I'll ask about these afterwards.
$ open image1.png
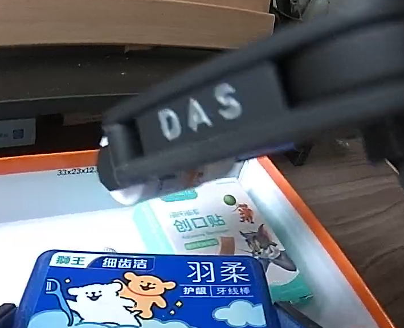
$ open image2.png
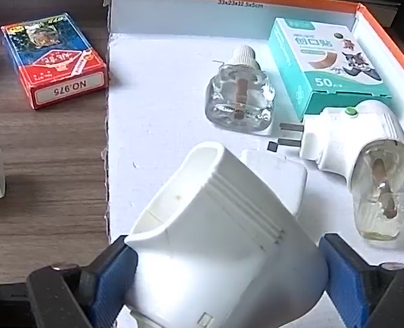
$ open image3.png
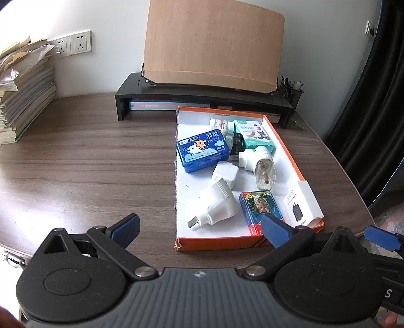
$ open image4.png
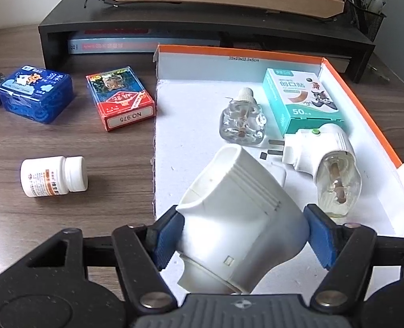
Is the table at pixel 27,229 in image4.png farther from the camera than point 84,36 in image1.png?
no

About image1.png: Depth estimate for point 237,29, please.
13.1 inches

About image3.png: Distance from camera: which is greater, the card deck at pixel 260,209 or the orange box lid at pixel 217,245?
the card deck

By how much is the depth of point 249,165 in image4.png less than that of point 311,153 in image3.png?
13.6 inches

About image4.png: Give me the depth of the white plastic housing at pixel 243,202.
4.4 inches

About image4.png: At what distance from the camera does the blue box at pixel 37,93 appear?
11.1 inches

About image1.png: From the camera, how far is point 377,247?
13.1 inches

